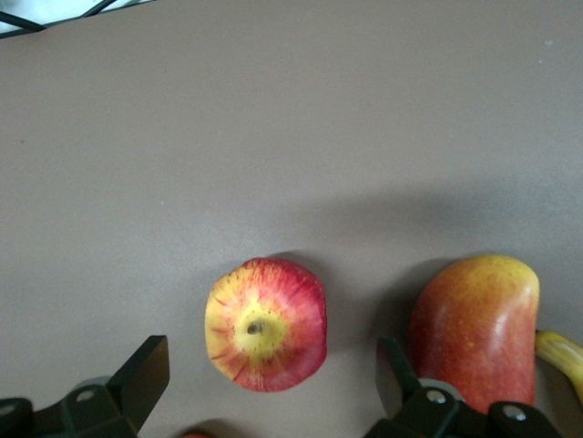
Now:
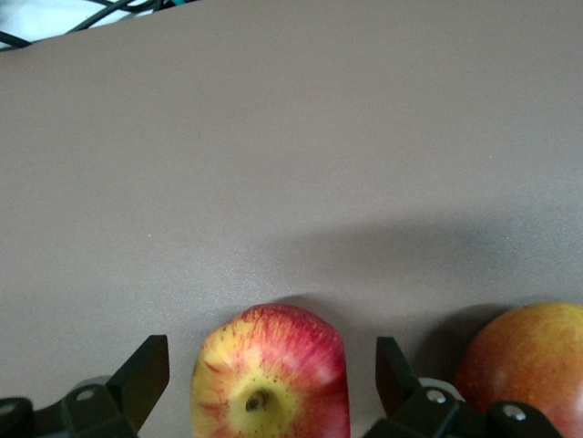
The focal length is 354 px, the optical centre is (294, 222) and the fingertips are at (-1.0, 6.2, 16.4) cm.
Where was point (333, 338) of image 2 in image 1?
[314, 281]
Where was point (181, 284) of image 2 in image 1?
[190, 243]
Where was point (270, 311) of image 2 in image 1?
[265, 261]
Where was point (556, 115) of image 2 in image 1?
[508, 100]
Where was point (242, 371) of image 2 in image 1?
[244, 305]
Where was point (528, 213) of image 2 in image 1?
[479, 183]
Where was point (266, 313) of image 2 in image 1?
[262, 262]
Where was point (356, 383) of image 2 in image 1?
[334, 320]
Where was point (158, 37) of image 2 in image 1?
[162, 24]
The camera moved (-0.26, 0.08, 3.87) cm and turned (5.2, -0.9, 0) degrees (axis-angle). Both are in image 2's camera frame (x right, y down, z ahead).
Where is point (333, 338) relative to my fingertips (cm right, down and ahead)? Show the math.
Match in image 1: (314, 281)
Lens distortion: small
Corrected for the turn = (314, 281) rotated by (-5.2, 0.9, 0) degrees = (320, 315)
Parallax in y = 315 − 338 = -23 px
Pixels from centre = 315 − 222 = 93 px
Depth = (focal length × move down − pixels from centre × move ahead) ÷ parallax = (354 × 0.08 − 93 × 3.87) ÷ (-23) = (28.32 − 359.91) ÷ (-23) = -331.59 ÷ (-23) = 14.4 cm
Right of the camera = (x − centre x) × depth ÷ focal length = (333 − 294) × 14.4 ÷ 354 = 1.6 cm
Down from the camera = (y − centre y) × depth ÷ focal length = (338 − 222) × 14.4 ÷ 354 = 4.7 cm
Offset = (right, down, depth) − fingertips = (1.6, 4.7, 14.4) − (-1.0, 6.2, 16.4) = (2.6, -1.5, -2.0) cm
Between the fingers? maybe
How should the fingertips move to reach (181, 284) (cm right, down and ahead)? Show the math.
Match in image 1: (190, 243)
Lens distortion: small
Corrected for the turn = (190, 243) rotated by (-5.2, 0.9, 0) degrees = (195, 275)
Parallax in x = 195 − 181 = 14 px
Pixels from centre = 195 − 294 = -99 px
Depth = (focal length × move right − pixels from centre × move ahead) ÷ parallax = (354 × (-0.26) − (-99) × 3.87) ÷ 14 = (-92.04 − (-383.13)) ÷ 14 = 291.09 ÷ 14 = 20.8 cm
Right of the camera = (x − centre x) × depth ÷ focal length = (181 − 294) × 20.8 ÷ 354 = -6.6 cm
Down from the camera = (y − centre y) × depth ÷ focal length = (284 − 222) × 20.8 ÷ 354 = 3.6 cm
Offset = (right, down, depth) − fingertips = (-6.6, 3.6, 20.8) − (-1.0, 6.2, 16.4) = (-5.6, -2.6, 4.4) cm
Between the fingers? no
